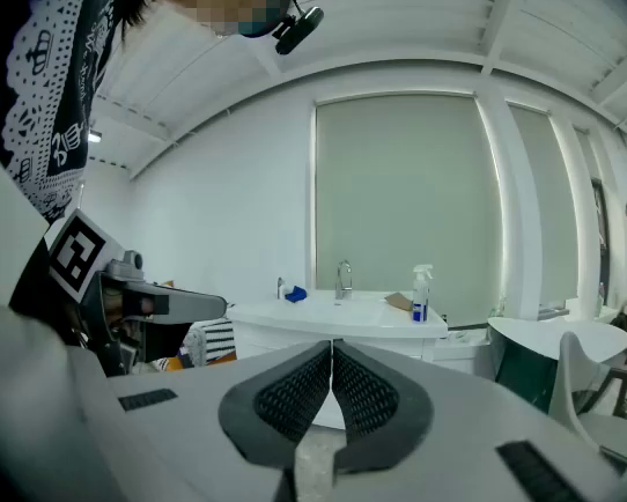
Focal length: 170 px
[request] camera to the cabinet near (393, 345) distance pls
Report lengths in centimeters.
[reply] 59.4 cm
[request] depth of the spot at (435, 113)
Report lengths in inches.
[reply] 42.5 in
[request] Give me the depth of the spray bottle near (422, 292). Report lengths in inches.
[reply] 23.6 in
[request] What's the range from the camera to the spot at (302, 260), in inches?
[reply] 49.2 in
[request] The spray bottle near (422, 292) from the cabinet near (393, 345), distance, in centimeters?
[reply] 24.4 cm
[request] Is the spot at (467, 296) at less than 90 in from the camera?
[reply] yes
